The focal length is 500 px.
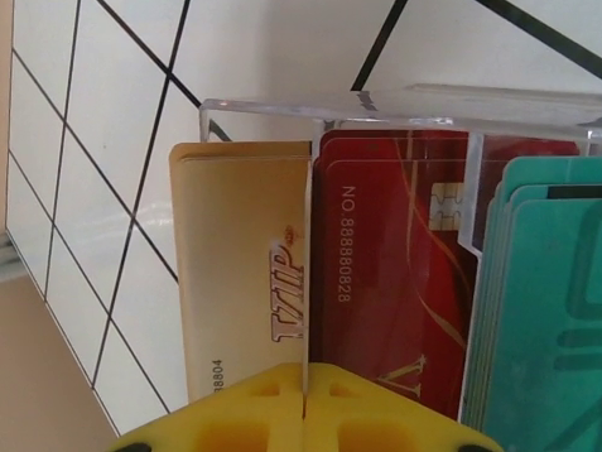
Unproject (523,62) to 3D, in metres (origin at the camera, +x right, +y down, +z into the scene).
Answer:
(0.058, -0.042, 0.128)

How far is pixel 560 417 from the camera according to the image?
99 mm

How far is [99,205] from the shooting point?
331 millimetres

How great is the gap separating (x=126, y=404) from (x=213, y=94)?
264 millimetres

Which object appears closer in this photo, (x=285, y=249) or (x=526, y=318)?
(x=526, y=318)

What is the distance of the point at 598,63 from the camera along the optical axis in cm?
11.6

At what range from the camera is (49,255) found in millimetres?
426

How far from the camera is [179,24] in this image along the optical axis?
0.22 metres

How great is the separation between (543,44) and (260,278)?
9.2cm

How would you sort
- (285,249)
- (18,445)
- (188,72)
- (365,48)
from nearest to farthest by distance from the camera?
(285,249) → (365,48) → (188,72) → (18,445)

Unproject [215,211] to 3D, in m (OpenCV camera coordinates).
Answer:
(-0.020, -0.004, 0.119)

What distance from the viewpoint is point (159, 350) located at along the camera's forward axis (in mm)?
315

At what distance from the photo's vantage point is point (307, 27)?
17.4cm

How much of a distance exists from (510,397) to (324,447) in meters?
0.05

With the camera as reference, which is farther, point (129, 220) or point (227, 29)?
point (129, 220)

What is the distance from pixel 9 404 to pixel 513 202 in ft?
1.67

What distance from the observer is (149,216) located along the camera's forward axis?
286mm
